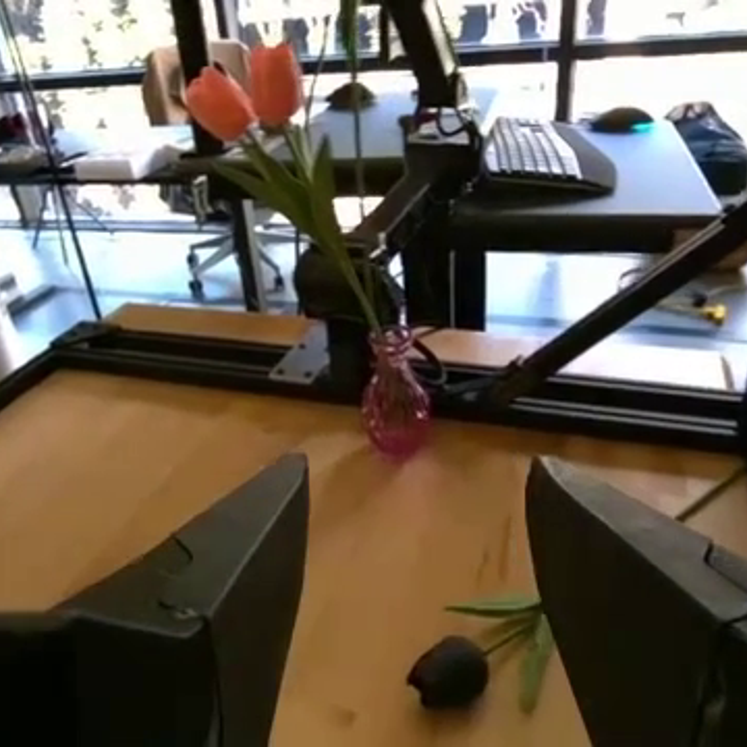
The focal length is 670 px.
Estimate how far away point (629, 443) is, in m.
0.581
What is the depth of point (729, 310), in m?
2.606
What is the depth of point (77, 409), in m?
0.702
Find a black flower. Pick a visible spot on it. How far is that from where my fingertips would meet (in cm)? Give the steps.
Where the fingertips would meet: at (410, 497), depth ≈ 11.0 cm
Black flower: at (451, 671), depth ≈ 37.8 cm
Forward = object depth - fingertip depth = 37.8 - 11.0 = 26.8 cm
Right of the fingertips ≈ 4.8 cm
Down from the fingertips ≈ 14.6 cm
Distance = sqrt(forward^2 + right^2 + down^2) = sqrt(26.8^2 + 4.8^2 + 14.6^2) = 30.9 cm
